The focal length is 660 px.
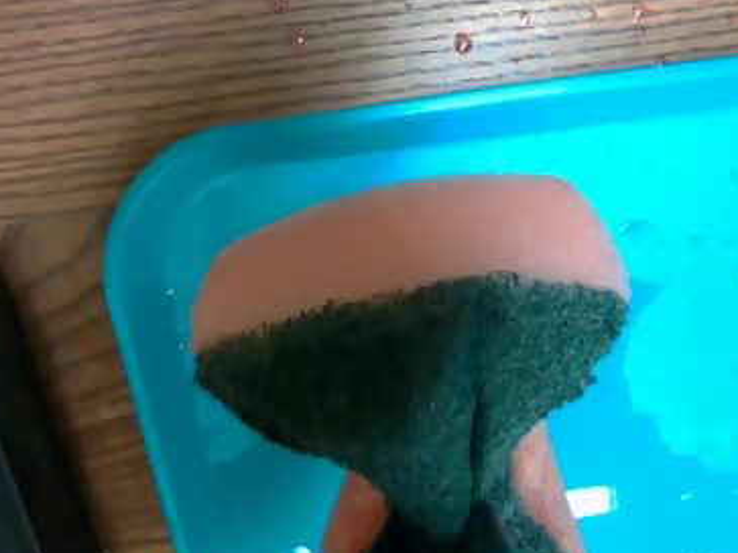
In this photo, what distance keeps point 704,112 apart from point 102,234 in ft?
0.672

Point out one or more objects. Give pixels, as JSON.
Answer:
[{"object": "sponge", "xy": [419, 340]}]

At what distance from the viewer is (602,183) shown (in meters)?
0.220

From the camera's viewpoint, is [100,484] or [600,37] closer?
[600,37]

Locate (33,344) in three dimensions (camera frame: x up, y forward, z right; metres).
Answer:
(-0.023, 0.236, -0.113)

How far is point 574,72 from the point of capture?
0.704 ft

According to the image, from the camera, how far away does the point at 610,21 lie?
0.211m

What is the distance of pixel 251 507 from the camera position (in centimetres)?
24.8

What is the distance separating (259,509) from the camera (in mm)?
248

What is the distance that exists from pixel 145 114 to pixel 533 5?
0.421ft

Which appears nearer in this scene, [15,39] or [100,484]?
[15,39]

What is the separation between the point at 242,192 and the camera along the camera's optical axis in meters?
0.221

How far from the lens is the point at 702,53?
21.3cm

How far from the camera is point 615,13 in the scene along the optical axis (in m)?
0.210

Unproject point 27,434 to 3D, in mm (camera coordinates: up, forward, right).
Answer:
(-52, 225, -110)

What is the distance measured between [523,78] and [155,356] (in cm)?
15.2

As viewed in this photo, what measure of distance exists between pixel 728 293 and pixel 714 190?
1.54 inches
